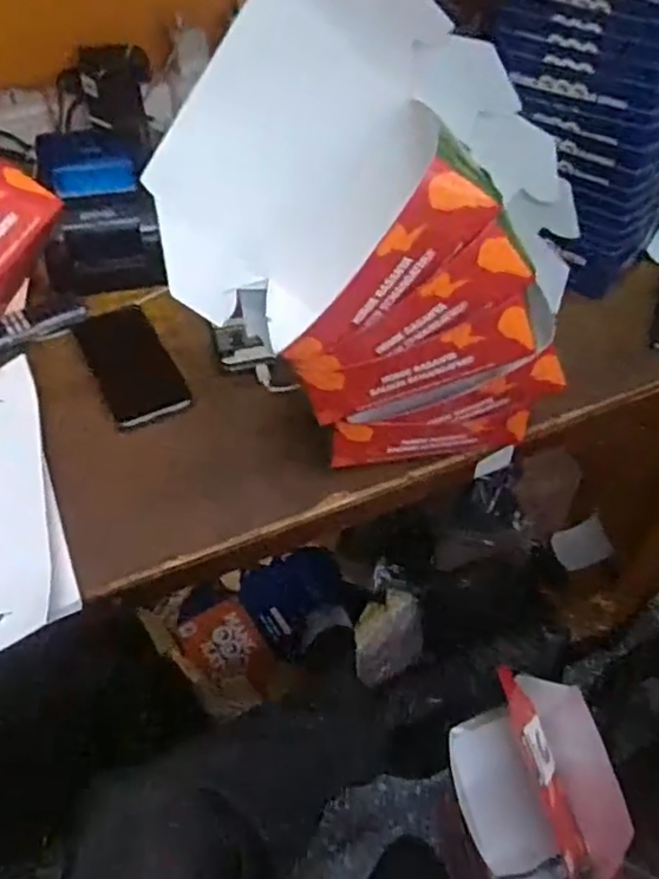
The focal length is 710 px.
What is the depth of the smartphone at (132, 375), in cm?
69.7
